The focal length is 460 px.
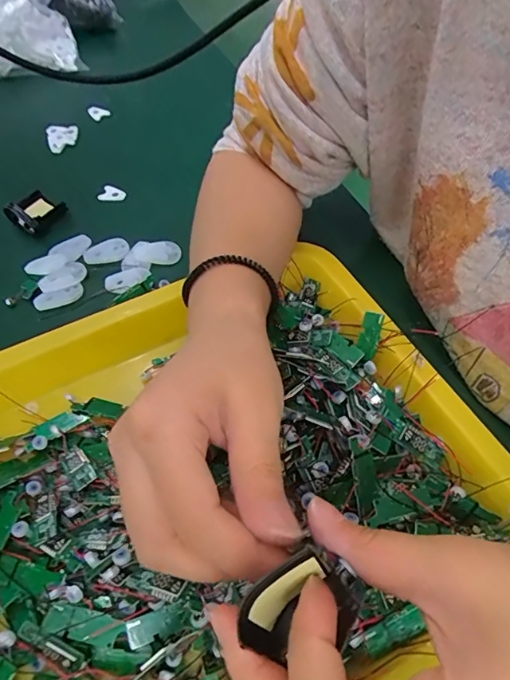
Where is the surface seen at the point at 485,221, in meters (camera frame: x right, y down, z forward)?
(0.114, -0.058, 0.229)

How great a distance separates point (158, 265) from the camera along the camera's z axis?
372mm

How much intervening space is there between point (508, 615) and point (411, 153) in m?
0.242

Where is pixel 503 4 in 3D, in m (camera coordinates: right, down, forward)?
(0.096, -0.130, 0.184)

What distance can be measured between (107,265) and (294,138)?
0.182 meters

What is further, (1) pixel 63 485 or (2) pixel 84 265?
(2) pixel 84 265

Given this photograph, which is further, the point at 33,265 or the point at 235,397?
the point at 33,265

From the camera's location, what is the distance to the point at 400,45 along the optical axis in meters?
0.223

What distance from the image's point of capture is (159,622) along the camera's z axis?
0.213 meters

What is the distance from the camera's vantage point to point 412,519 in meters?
0.227

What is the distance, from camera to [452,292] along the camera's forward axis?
26.3cm

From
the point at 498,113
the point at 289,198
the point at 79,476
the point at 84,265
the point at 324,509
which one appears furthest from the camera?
the point at 84,265

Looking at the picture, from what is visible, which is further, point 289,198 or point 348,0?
point 289,198

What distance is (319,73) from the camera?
9.90 inches

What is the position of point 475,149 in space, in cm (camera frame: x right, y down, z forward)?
(10.3, -8.8, 21.8)

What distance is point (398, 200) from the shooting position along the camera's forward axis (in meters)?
0.311

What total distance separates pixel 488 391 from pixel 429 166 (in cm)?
13.8

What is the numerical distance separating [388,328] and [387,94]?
0.415 ft

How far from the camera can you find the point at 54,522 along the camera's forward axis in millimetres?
238

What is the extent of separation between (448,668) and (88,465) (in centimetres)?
20.0

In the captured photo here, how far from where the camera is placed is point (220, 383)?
0.170 meters

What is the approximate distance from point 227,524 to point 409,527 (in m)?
0.125

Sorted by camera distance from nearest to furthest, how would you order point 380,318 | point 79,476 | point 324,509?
1. point 324,509
2. point 79,476
3. point 380,318
